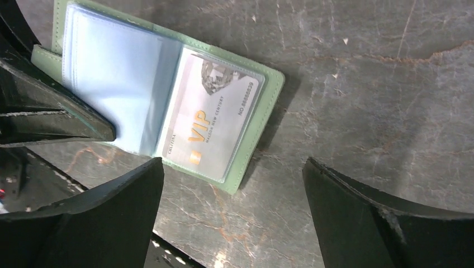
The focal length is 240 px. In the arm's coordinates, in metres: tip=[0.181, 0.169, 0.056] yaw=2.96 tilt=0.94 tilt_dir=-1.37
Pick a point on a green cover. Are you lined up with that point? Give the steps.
Green cover: at (44, 58)
Spot straight below the gripper: (261, 153)
Error right in the picture: about -0.123 m
Error up in the picture: about 0.068 m
Picture right, in the arm's axes = (cos(yaw), sin(yaw)) = (cos(2.96), sin(2.96)) = (-0.984, 0.181)
Picture up, in the arm's axes = (-sin(yaw), cos(yaw)) = (-0.181, -0.984)
Move = error right * picture right + error up * picture up = -0.123 * (-0.984, 0.181) + 0.068 * (-0.181, -0.984) = (0.109, -0.089) m
Target = tip + move = (0.181, 0.169) + (0.109, -0.089) = (0.290, 0.080) m
Length of the move = sqrt(0.109^2 + (-0.089)^2) = 0.141 m
Lined up (within 0.02 m)? 0.141 >= 0.02, so no
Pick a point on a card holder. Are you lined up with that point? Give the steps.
Card holder: at (231, 71)
Spot straight below the gripper: (261, 153)
Error right in the picture: about -0.010 m
Error up in the picture: about 0.059 m
Picture right, in the arm's axes = (cos(yaw), sin(yaw)) = (cos(2.96), sin(2.96)) = (-0.984, 0.181)
Picture up, in the arm's axes = (-sin(yaw), cos(yaw)) = (-0.181, -0.984)
Move = error right * picture right + error up * picture up = -0.010 * (-0.984, 0.181) + 0.059 * (-0.181, -0.984) = (-0.001, -0.060) m
Target = tip + move = (0.181, 0.169) + (-0.001, -0.060) = (0.180, 0.109) m
Length of the move = sqrt((-0.001)^2 + (-0.060)^2) = 0.060 m
Lined up (within 0.02 m)? 0.060 >= 0.02, so no
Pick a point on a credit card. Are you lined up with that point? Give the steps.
Credit card: at (216, 94)
Spot straight below the gripper: (261, 153)
Error right in the picture: about -0.021 m
Error up in the picture: about 0.044 m
Picture right, in the arm's axes = (cos(yaw), sin(yaw)) = (cos(2.96), sin(2.96)) = (-0.984, 0.181)
Picture up, in the arm's axes = (-sin(yaw), cos(yaw)) = (-0.181, -0.984)
Move = error right * picture right + error up * picture up = -0.021 * (-0.984, 0.181) + 0.044 * (-0.181, -0.984) = (0.013, -0.047) m
Target = tip + move = (0.181, 0.169) + (0.013, -0.047) = (0.194, 0.122) m
Length of the move = sqrt(0.013^2 + (-0.047)^2) = 0.049 m
Lined up (within 0.02 m)? 0.049 >= 0.02, so no
